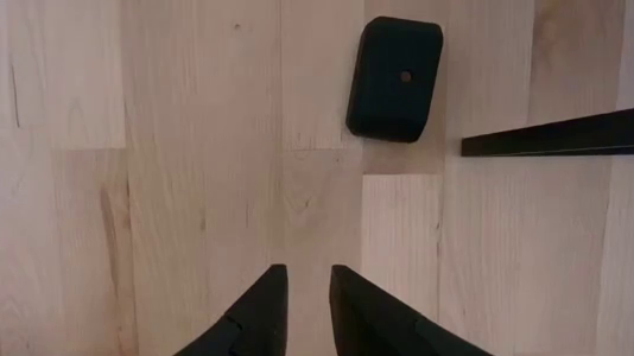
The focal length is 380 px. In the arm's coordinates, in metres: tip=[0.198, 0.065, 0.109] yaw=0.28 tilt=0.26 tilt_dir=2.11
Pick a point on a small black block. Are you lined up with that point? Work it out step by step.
Small black block: pixel (401, 43)
Going straight down, the gripper lands at: (304, 222)
Gap right in the picture ≈ 0.050 m
Gap up in the picture ≈ 0.097 m
Picture right, in the arm's axes = (cos(yaw), sin(yaw)) = (cos(0.28), sin(0.28)) = (0.961, 0.276)
Picture up, in the arm's axes = (-sin(yaw), cos(yaw)) = (-0.276, 0.961)
Move = gap right * picture right + gap up * picture up = 0.050 * (0.961, 0.276) + 0.097 * (-0.276, 0.961) = (0.021, 0.107) m
Goal = tip + move = (0.198, 0.065) + (0.021, 0.107) = (0.219, 0.172) m
Length of the move = sqrt(0.021^2 + 0.107^2) = 0.109 m
Lined up (within 0.02 m)? 0.109 >= 0.02, so no
